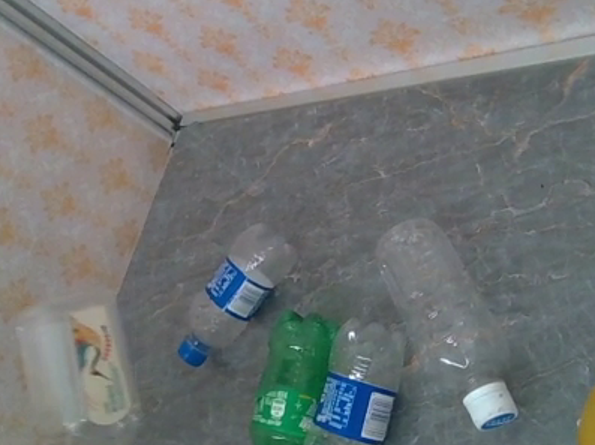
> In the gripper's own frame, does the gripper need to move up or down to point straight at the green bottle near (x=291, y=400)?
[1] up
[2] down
2
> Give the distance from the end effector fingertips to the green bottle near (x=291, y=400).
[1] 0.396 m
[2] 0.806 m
1
